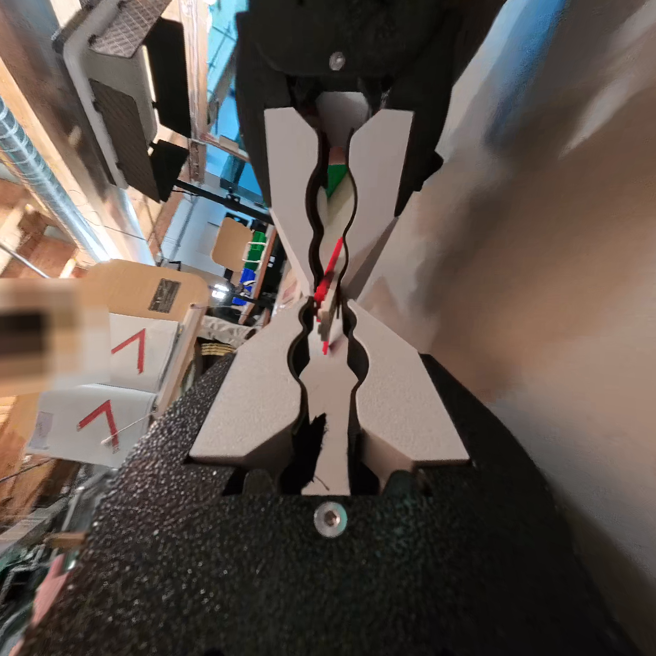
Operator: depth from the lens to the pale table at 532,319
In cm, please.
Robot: 10.4 cm
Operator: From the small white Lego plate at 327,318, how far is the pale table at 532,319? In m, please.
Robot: 0.081 m
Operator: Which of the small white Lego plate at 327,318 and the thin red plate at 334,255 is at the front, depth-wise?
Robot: The small white Lego plate
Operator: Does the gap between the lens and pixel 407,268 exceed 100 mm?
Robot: Yes
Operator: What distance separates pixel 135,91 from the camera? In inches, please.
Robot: 22.0 in
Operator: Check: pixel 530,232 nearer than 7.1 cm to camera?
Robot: No
